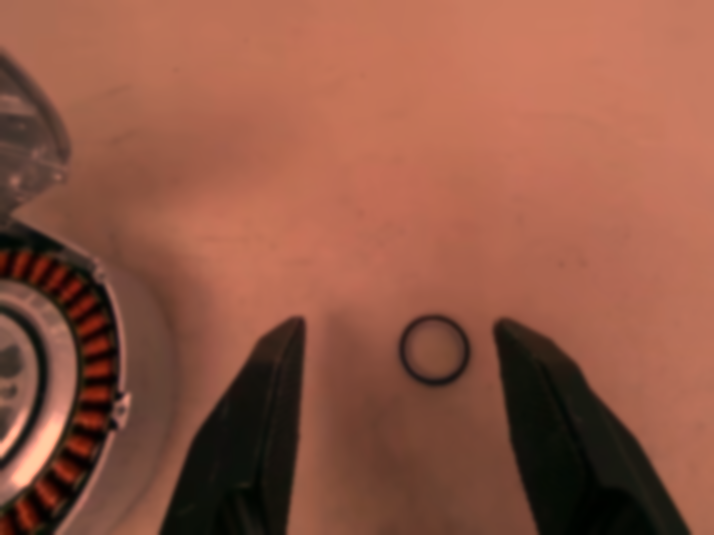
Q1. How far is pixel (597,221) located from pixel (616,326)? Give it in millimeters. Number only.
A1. 30

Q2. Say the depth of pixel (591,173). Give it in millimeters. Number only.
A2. 129

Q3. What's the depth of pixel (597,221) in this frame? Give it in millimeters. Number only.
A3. 124

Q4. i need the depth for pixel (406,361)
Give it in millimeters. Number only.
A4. 117

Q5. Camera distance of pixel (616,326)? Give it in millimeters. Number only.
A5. 114

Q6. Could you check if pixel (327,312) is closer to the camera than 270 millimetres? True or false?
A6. true

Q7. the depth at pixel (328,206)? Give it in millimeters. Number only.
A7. 135

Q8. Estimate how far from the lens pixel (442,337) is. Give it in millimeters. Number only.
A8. 118

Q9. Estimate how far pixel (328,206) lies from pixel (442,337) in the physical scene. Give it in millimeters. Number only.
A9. 51

